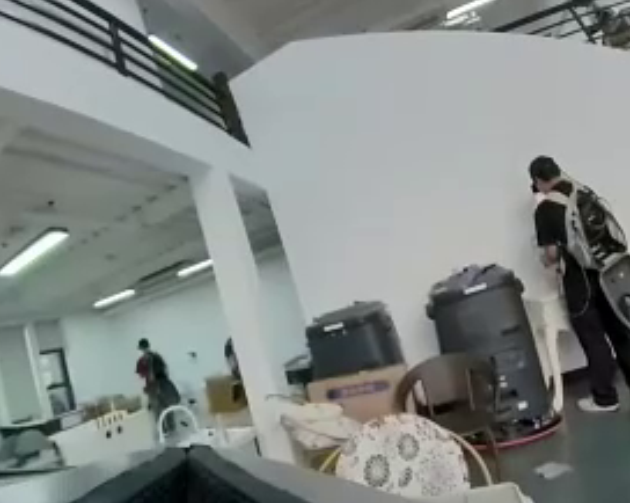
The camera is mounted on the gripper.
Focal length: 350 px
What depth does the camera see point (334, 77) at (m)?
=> The depth is 3.20 m.
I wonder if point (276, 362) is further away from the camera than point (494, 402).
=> Yes
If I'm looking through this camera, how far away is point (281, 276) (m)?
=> Depth: 5.74 m.
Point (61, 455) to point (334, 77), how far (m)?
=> roughly 4.82 m
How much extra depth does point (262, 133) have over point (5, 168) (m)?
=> That's about 1.73 m.
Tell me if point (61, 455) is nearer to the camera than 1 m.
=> No
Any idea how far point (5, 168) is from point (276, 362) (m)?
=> The distance is about 2.29 m.
